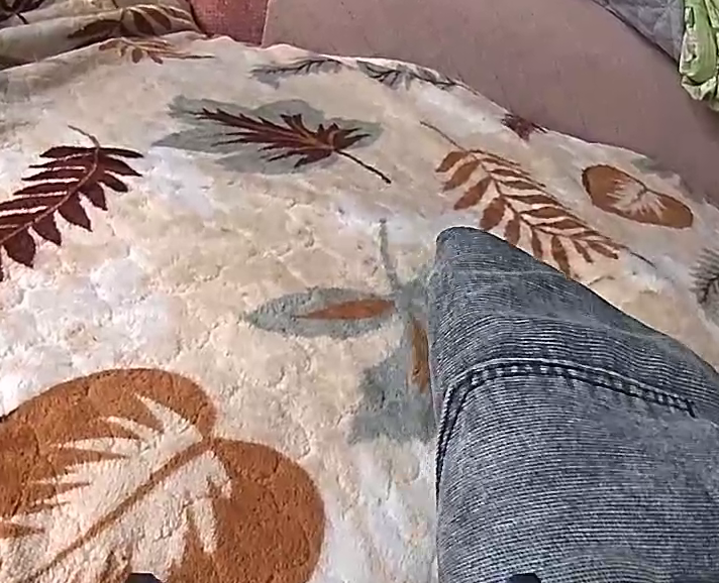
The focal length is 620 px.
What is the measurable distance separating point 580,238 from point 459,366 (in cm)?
22.9

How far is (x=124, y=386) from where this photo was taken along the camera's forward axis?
0.691 feet

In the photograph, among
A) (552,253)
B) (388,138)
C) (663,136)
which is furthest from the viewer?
(663,136)

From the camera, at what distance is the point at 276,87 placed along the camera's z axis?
0.48 m

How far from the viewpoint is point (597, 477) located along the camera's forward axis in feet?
0.50

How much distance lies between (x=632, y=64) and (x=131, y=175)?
0.55 m

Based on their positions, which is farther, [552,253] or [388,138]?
[388,138]

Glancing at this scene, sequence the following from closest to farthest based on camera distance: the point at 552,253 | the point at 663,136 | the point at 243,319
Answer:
the point at 243,319 < the point at 552,253 < the point at 663,136

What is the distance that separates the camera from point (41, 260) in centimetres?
25.2

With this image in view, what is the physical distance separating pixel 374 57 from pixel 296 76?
0.14m

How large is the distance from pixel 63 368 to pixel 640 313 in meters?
0.30

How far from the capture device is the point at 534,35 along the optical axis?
610 millimetres

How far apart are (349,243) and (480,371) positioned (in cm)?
14.9

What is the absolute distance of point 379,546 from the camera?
18.8 centimetres

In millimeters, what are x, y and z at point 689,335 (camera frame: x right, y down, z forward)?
(198, 18, 335)

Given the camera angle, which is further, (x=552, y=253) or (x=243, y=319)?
(x=552, y=253)

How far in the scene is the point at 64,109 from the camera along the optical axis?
370 mm

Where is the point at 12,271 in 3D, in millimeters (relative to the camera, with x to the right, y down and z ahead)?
(-150, -15, 241)

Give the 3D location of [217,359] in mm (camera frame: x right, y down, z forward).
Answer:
(-55, 26, 235)

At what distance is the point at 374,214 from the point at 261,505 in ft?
0.66

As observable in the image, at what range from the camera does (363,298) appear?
0.29 m

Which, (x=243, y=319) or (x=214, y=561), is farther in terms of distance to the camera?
(x=243, y=319)

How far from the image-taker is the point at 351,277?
11.88 inches
